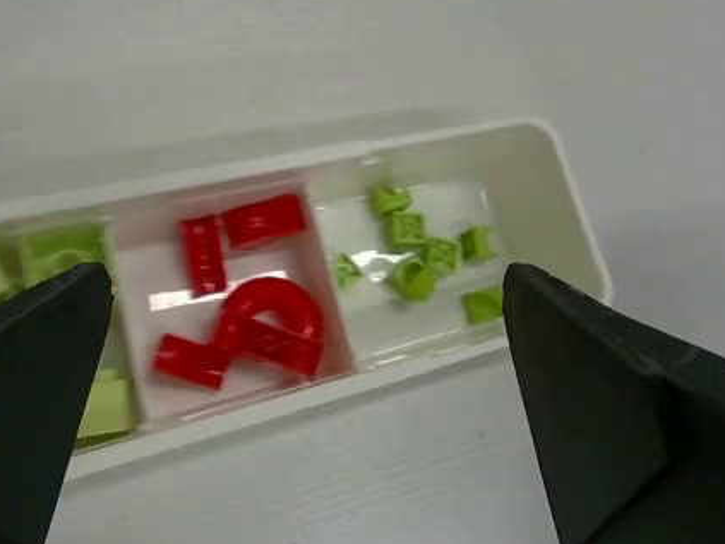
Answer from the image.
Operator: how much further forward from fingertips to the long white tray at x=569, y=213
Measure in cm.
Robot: Approx. 11.4 cm.
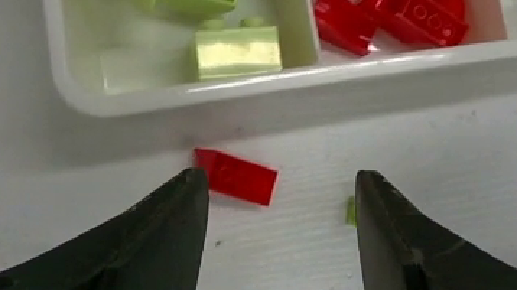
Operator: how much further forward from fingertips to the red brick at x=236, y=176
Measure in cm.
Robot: Approx. 4.4 cm.
